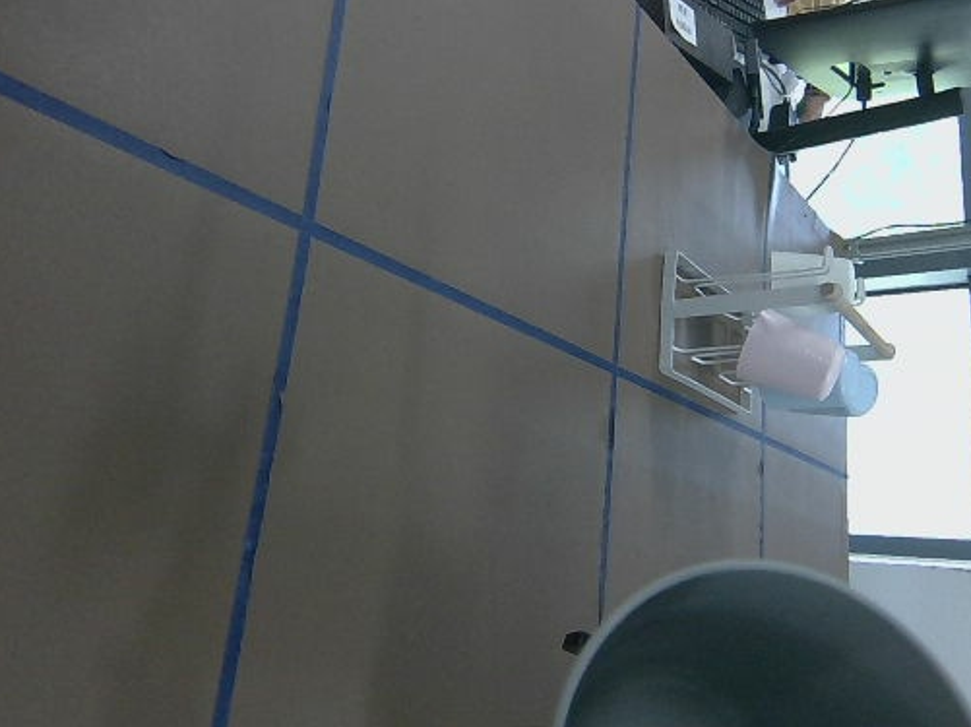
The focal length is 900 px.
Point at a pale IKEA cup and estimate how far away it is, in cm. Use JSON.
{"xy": [787, 357], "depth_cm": 86.1}
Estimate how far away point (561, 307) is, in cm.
77.2
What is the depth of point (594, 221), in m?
0.83
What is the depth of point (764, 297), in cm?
87.5
